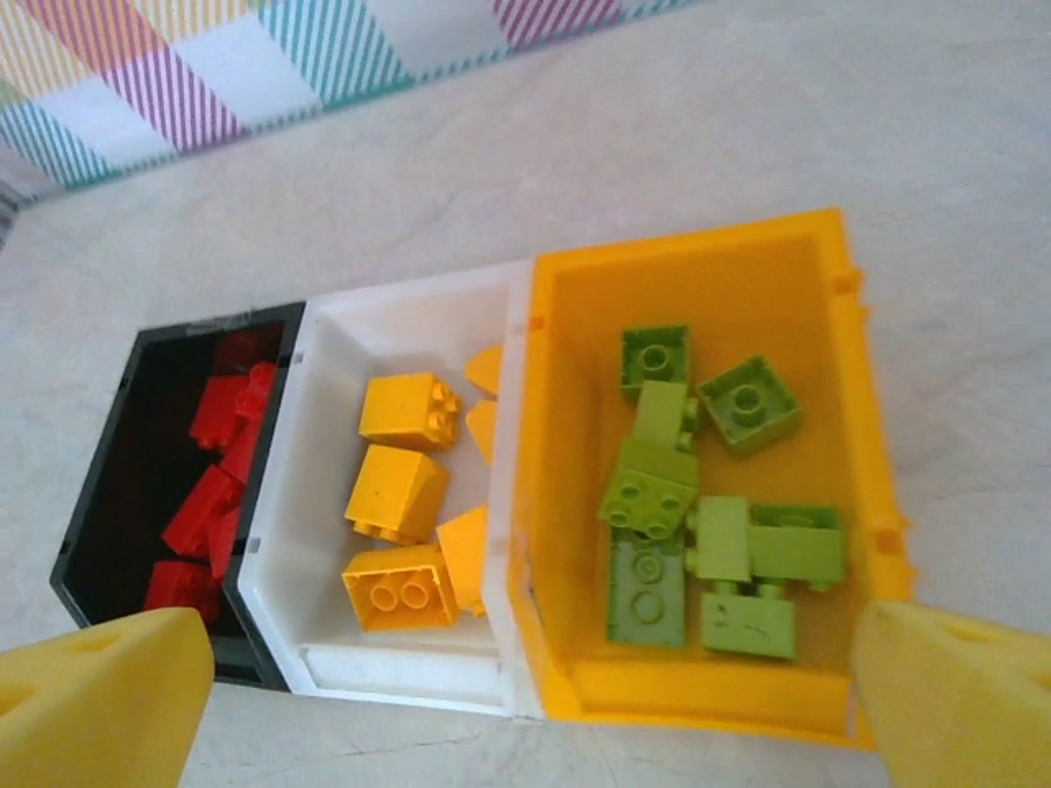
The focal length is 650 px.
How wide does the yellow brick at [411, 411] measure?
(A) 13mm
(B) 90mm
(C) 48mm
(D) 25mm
(C)
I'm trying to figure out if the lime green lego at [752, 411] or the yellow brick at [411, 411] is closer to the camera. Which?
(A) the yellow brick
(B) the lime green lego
(B)
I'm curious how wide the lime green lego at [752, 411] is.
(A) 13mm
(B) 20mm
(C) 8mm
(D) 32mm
(D)
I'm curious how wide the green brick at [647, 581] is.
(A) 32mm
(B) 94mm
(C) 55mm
(A)
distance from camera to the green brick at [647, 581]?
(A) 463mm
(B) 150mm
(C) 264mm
(C)
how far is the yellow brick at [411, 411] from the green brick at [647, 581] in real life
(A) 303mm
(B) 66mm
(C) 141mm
(C)
